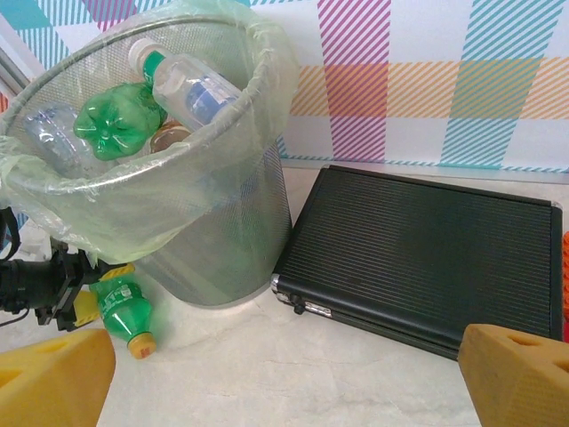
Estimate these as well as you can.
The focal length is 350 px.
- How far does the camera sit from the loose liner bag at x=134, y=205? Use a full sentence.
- Seen from the camera, the loose liner bag at x=134, y=205 lies at a depth of 10.4 in.
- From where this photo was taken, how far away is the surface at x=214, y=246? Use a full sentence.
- The distance from the camera to the surface at x=214, y=246 is 14.1 in.
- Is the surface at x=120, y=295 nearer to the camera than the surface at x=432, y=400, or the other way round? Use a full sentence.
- Between the surface at x=120, y=295 and the surface at x=432, y=400, the nearer to the camera turns out to be the surface at x=432, y=400.
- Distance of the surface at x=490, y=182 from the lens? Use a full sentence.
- The z-distance from the camera to the surface at x=490, y=182 is 21.0 in.
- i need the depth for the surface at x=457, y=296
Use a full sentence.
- The depth of the surface at x=457, y=296 is 14.3 in.
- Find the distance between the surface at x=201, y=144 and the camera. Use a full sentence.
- Relative to the camera, the surface at x=201, y=144 sits at a depth of 9.9 in.
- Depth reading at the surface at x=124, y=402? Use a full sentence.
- The distance between the lens and the surface at x=124, y=402 is 16.9 in.
